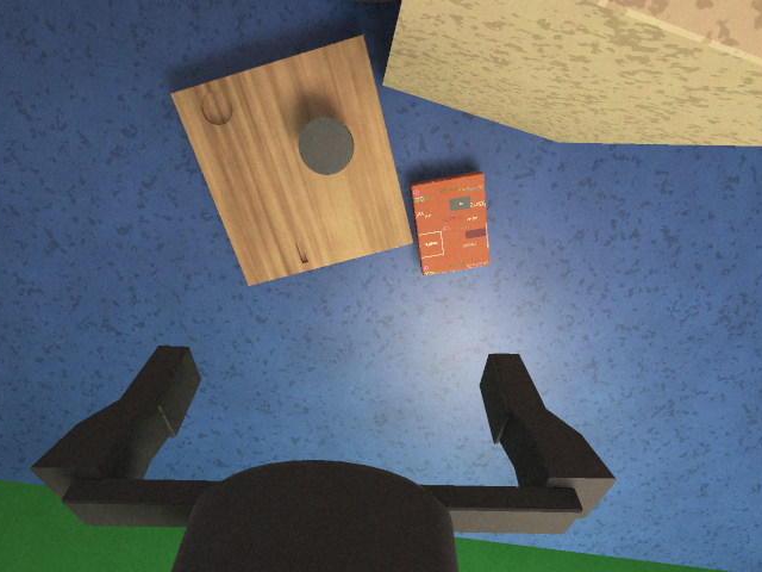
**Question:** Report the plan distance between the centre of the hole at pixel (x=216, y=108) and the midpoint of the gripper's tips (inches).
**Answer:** 5.1

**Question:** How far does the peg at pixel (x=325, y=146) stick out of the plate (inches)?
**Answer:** 0.8

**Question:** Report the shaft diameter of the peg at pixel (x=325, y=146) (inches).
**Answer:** 1.3

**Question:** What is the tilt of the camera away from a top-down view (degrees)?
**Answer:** 21

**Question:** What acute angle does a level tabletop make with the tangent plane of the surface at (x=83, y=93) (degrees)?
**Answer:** 0

